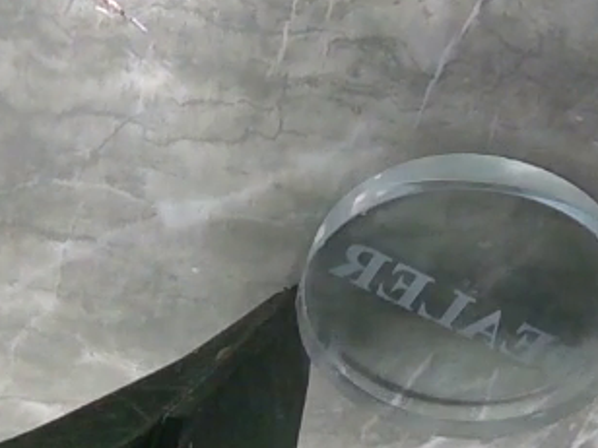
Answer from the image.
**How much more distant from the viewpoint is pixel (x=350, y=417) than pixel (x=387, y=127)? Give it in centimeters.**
3.9 cm

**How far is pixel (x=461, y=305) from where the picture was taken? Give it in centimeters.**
14.9 cm

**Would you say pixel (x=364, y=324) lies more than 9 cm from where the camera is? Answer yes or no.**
Yes

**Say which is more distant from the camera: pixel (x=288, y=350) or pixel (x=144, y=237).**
Pixel (x=144, y=237)

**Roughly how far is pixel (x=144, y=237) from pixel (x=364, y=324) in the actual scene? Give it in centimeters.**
4.1 cm

